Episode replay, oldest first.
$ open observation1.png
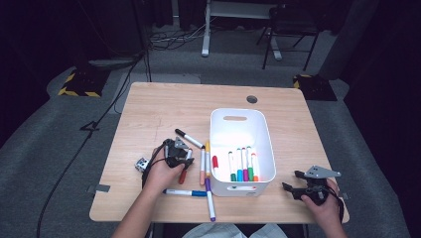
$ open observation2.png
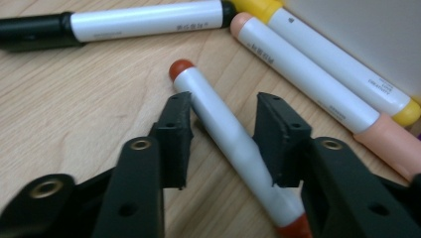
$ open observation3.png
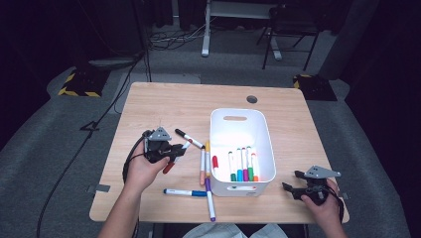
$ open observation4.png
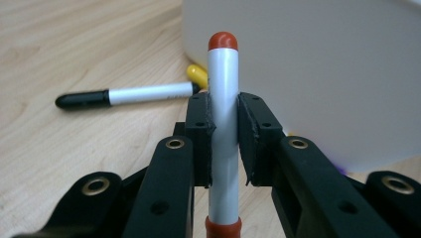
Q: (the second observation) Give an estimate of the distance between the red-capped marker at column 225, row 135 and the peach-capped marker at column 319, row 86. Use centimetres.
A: 5.3 centimetres
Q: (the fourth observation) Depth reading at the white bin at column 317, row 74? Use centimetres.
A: 15.1 centimetres
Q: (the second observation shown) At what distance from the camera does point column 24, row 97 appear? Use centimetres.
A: 11.3 centimetres
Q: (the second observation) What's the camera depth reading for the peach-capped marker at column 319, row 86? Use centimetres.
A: 10.7 centimetres
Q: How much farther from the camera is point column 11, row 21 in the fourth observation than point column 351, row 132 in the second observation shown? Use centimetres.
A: 14.8 centimetres
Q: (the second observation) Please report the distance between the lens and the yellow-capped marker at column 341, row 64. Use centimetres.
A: 11.1 centimetres
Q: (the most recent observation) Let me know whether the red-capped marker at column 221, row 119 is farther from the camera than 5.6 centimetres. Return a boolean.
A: true
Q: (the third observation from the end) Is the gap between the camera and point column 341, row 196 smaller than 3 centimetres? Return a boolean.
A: false
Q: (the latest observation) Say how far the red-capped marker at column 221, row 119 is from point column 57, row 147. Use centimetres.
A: 16.1 centimetres
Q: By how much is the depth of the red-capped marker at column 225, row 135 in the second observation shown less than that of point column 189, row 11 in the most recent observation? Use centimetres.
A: 10.2 centimetres
